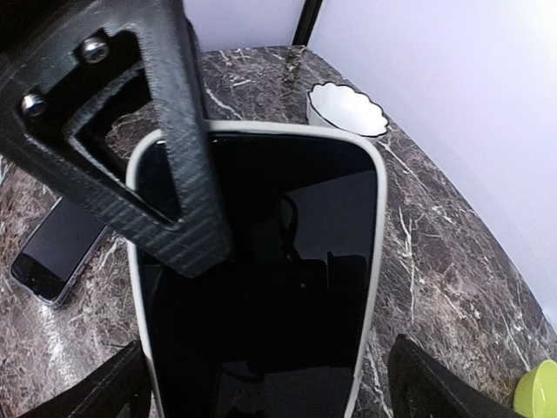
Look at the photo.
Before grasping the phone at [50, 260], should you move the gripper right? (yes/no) no
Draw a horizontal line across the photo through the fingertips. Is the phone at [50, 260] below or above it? above
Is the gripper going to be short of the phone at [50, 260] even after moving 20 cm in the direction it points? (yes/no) no
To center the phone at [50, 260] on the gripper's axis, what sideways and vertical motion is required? left by 21.6 cm and down by 5.9 cm
